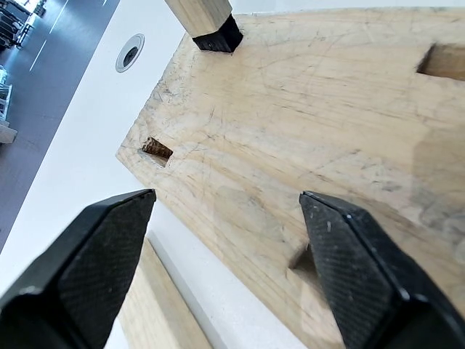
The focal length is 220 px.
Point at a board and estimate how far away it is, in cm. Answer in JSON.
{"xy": [339, 103], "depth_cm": 10.5}
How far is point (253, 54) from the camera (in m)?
0.144
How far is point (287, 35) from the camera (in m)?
0.133
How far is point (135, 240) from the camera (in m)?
0.083
